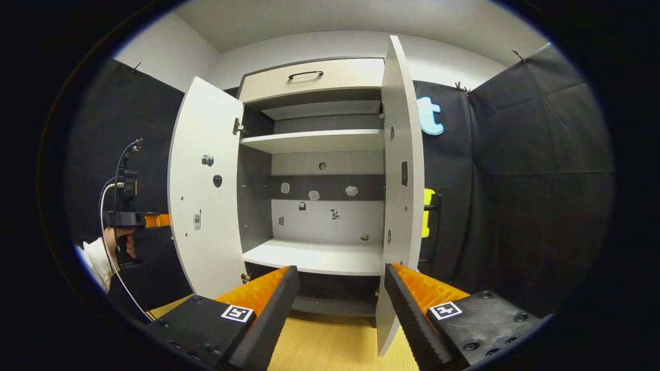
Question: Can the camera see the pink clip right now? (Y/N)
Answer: N.

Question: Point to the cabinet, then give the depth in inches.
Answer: [314, 202], 14.8 in

